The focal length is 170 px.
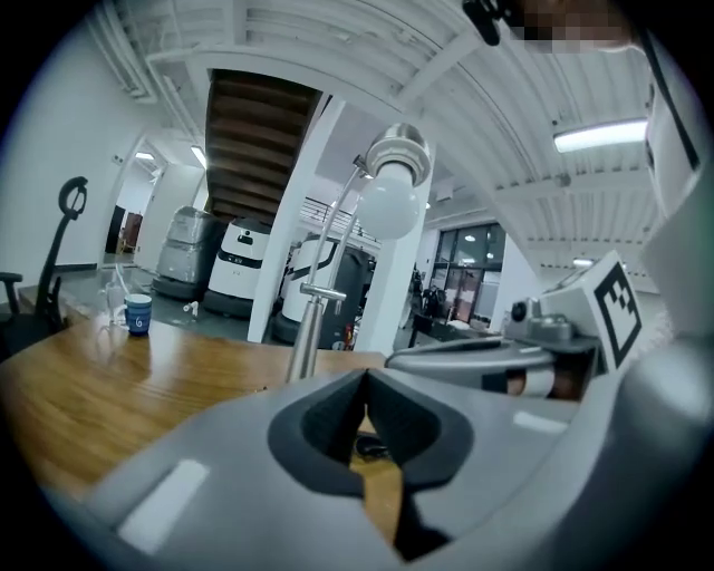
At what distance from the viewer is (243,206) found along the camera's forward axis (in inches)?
88.97

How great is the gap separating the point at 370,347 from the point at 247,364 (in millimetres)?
959

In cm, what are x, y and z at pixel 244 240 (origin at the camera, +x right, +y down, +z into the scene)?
(-120.9, -46.8, 152.0)

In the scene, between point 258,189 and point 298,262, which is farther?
point 258,189

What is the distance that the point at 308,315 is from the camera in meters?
0.186

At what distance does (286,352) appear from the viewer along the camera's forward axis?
18.59 inches

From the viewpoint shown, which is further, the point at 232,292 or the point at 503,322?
the point at 503,322

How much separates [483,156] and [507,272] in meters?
3.941

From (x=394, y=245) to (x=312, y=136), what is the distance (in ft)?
3.687

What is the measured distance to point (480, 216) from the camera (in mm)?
4633

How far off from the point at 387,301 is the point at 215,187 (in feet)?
9.847

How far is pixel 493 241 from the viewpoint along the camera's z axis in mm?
4568

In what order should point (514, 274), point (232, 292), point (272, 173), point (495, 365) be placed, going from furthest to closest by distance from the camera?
point (514, 274) > point (272, 173) > point (232, 292) > point (495, 365)

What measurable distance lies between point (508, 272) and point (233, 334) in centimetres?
602.9

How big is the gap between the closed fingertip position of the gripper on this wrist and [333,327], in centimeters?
141.1

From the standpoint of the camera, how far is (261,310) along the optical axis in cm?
106.4

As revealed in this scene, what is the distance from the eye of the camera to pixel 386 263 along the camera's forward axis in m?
1.260

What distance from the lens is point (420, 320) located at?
60.02 inches

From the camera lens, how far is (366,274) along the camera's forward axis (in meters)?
1.674

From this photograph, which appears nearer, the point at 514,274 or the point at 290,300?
the point at 290,300

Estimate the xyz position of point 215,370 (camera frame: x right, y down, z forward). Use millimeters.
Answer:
(-316, 188, 275)

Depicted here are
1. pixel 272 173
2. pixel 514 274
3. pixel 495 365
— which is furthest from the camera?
pixel 514 274

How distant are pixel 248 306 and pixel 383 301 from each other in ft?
4.580

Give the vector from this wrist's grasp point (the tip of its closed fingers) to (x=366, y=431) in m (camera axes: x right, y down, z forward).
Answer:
(0.001, 0.194, 0.121)

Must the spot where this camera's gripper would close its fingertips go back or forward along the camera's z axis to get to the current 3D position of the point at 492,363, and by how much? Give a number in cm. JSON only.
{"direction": "back", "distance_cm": 3.8}

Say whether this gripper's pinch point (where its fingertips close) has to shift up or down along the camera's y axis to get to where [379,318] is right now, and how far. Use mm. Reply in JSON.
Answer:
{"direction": "down", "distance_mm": 189}

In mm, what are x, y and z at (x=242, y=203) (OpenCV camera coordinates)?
(-1815, -1256, 2122)
